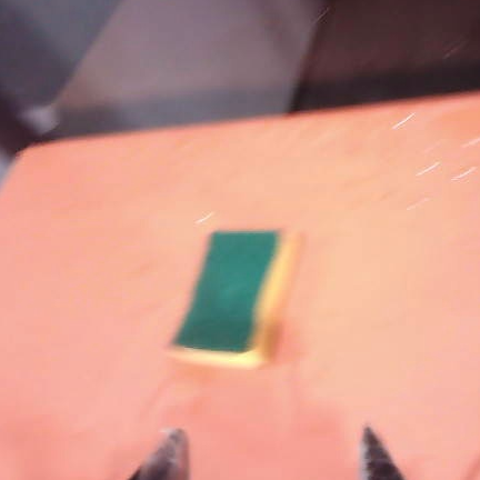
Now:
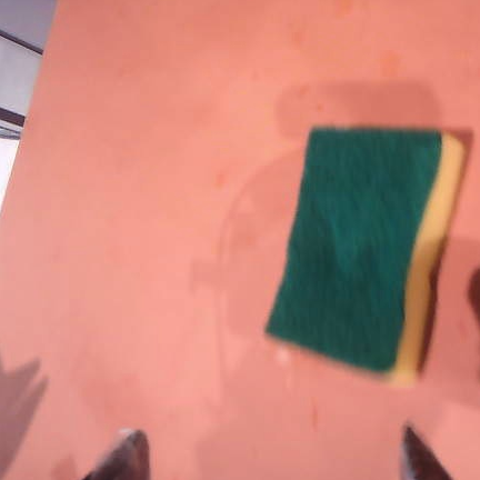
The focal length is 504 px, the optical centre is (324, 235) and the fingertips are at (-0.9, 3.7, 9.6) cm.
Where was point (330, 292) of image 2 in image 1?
[214, 319]
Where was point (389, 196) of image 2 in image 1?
[254, 266]
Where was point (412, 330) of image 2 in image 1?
[265, 335]
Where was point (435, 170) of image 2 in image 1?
[282, 251]
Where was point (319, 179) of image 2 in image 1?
[213, 259]
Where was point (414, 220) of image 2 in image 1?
[268, 276]
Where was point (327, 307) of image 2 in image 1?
[211, 327]
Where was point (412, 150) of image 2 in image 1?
[271, 242]
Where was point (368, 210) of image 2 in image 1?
[241, 273]
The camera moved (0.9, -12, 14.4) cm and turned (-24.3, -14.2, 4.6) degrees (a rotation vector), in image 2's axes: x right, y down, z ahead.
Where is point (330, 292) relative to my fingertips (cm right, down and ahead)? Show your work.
In image 1: (214, 319)
Lens distortion: small
Corrected for the turn = (214, 319) rotated by (24.3, 14.2, -4.6) degrees = (340, 105)
Parallax in y = 105 - 292 = -187 px
Pixels from centre = 105 - 235 = -130 px
Depth = (focal length * move down - pixels from centre * move ahead) / parallax = (504 * (-12) - (-130) * 14.4) / (-187) = (-6048 - (-1872)) / (-187) = -4176 / (-187) = 22.3 cm
Right of the camera = (x - centre x) * depth / focal length = (330 - 324) * 22.3 / 504 = 0.3 cm
Down from the camera = (y - centre y) * depth / focal length = (292 - 235) * 22.3 / 504 = 2.5 cm
From the fingertips = (right, down, depth) - fingertips = (0.3, 2.5, 22.3) - (-0.9, 3.7, 9.6) = (1.2, -1.2, 12.7) cm
Between the fingers? no
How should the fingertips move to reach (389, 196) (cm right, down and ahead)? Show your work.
In image 1: (254, 266)
Lens distortion: small
Corrected for the turn = (254, 266) rotated by (24.3, 14.2, -4.6) degrees = (375, 44)
Parallax in y = 44 - 196 = -152 px
Pixels from centre = 44 - 235 = -191 px
Depth = (focal length * move down - pixels from centre * move ahead) / parallax = (504 * (-12) - (-191) * 14.4) / (-152) = (-6048 - (-2750.4)) / (-152) = -3297.6 / (-152) = 21.7 cm
Right of the camera = (x - centre x) * depth / focal length = (389 - 324) * 21.7 / 504 = 2.8 cm
Down from the camera = (y - centre y) * depth / focal length = (196 - 235) * 21.7 / 504 = -1.7 cm
From the fingertips = (right, down, depth) - fingertips = (2.8, -1.7, 21.7) - (-0.9, 3.7, 9.6) = (3.7, -5.4, 12.1) cm
Between the fingers? no
